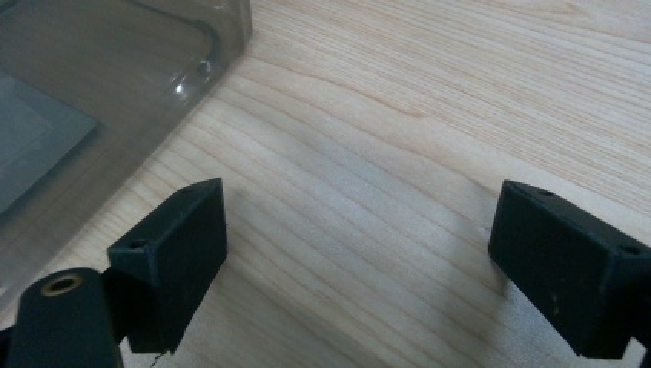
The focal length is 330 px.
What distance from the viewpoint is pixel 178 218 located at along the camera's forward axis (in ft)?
0.226

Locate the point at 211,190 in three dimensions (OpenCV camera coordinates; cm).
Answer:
(-2.8, 0.2, 8.1)

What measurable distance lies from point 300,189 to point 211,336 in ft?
0.164

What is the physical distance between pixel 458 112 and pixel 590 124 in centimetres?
4.8

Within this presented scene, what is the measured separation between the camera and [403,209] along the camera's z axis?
0.107 meters

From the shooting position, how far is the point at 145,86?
0.131 m

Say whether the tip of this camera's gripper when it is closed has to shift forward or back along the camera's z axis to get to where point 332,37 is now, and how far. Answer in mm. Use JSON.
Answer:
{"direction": "forward", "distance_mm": 32}

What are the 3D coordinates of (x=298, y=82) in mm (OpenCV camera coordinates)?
(-10, -40, 132)

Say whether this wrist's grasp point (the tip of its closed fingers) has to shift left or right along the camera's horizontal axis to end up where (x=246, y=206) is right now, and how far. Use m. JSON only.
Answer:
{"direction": "left", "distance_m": 0.034}

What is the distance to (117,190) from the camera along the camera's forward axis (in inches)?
4.34

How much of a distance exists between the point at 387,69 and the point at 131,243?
0.367 feet

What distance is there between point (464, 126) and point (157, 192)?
0.110m

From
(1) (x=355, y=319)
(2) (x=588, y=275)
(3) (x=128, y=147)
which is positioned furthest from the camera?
(3) (x=128, y=147)

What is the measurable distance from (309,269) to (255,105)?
6.6 cm

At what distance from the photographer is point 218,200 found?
3.37 inches

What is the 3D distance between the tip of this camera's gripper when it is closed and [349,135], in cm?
2.5

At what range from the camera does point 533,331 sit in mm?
90

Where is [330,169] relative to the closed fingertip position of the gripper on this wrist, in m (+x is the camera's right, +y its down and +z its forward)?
(-0.007, -0.011, 0.001)

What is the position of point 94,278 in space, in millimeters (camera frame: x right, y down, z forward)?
(-41, 17, 58)

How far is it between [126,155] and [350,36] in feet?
0.333

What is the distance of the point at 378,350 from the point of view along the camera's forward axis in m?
0.088

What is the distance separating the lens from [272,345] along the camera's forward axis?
0.290 ft

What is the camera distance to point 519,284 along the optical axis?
0.080 meters

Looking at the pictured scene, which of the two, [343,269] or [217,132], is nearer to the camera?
[343,269]

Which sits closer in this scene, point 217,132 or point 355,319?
point 355,319

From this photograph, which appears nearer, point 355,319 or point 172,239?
point 172,239

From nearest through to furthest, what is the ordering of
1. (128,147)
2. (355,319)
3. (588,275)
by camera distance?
(588,275), (355,319), (128,147)
